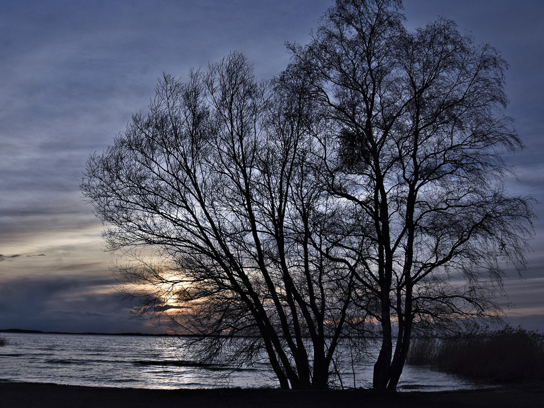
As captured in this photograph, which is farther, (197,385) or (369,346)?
(197,385)

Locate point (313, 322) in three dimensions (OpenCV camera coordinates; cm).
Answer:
(138, 394, 1582)

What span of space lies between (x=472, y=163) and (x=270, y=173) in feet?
20.4

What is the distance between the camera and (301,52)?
1530 centimetres

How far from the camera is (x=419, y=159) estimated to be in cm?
1397

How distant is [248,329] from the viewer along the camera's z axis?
607 inches

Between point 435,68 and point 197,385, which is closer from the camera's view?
point 435,68

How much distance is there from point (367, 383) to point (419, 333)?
122 inches

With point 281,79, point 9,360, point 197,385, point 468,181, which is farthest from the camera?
point 9,360

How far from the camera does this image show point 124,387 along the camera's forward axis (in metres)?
22.7

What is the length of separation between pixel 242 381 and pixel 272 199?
49.7 feet

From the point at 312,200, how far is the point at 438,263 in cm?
426

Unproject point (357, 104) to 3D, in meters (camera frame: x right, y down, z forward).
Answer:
(2.66, -3.09, 14.66)

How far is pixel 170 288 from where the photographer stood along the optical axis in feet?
49.4

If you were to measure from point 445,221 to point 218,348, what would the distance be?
25.9 feet

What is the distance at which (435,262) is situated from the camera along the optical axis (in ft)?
45.3

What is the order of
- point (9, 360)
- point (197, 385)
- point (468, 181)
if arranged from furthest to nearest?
point (9, 360) > point (197, 385) > point (468, 181)

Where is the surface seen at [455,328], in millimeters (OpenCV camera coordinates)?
(5195, 3520, 13456)

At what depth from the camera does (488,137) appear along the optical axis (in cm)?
1330

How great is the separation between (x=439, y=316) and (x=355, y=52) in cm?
826

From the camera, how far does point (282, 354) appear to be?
1549cm

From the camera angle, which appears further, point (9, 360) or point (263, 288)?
point (9, 360)

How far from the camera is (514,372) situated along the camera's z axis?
2469 cm
